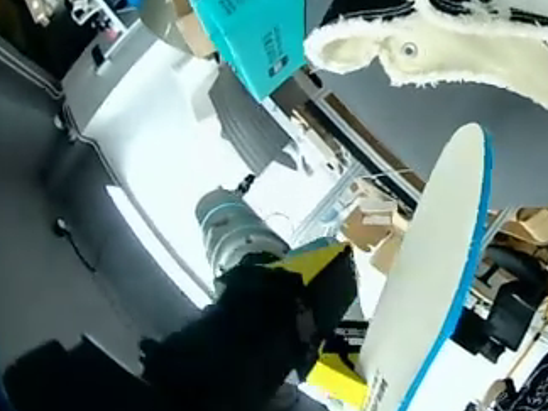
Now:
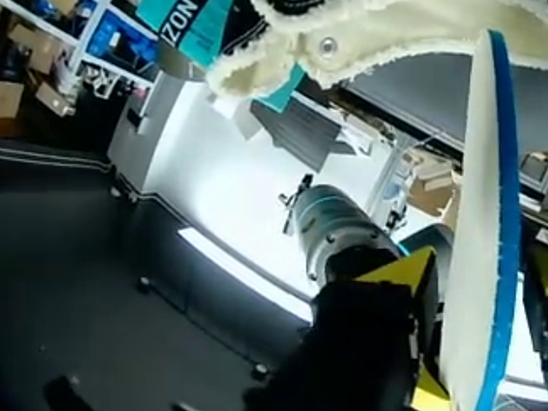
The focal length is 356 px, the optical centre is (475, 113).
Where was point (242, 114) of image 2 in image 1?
[200, 94]
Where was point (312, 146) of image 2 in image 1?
[258, 149]
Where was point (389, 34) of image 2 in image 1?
[467, 59]
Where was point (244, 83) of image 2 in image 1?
[330, 54]
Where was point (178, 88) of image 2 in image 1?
[149, 44]
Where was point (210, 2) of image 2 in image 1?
out of view
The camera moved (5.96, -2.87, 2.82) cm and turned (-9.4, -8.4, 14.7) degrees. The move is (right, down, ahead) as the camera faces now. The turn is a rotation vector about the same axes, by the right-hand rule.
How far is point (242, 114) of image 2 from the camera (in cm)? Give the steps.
Match in image 1: (200, 94)
Lens distortion: too large to triangulate
Estimated depth ≈ 305.4 cm
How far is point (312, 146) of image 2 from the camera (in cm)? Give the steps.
Match in image 1: (258, 149)
Lens distortion: too large to triangulate
Estimated depth ≈ 292.2 cm
